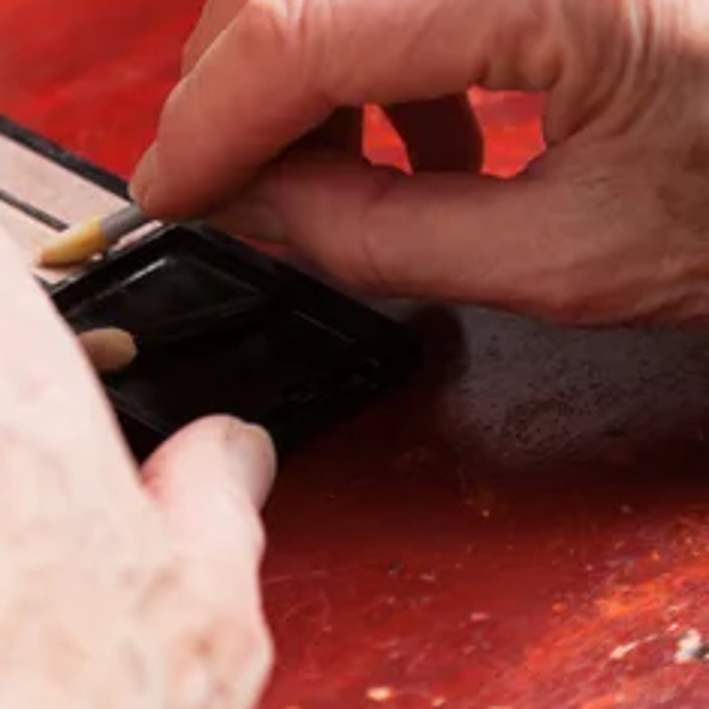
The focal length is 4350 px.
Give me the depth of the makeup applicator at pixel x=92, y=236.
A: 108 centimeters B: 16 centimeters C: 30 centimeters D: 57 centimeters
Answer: D: 57 centimeters
